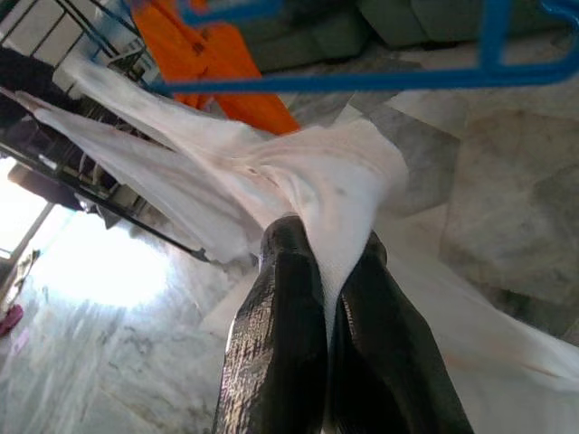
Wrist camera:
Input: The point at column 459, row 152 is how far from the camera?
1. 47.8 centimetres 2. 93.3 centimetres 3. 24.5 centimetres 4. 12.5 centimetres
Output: 2
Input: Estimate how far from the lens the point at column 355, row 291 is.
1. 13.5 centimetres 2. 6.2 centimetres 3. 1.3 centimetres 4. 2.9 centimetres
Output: 2
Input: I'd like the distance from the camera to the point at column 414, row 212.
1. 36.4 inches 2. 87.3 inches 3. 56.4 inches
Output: 1
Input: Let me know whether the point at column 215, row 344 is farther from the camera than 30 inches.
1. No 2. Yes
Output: 2
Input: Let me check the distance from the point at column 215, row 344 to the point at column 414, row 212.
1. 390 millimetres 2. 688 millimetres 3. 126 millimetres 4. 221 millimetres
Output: 2
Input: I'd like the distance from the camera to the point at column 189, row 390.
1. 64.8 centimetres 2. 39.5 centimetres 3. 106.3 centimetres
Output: 3
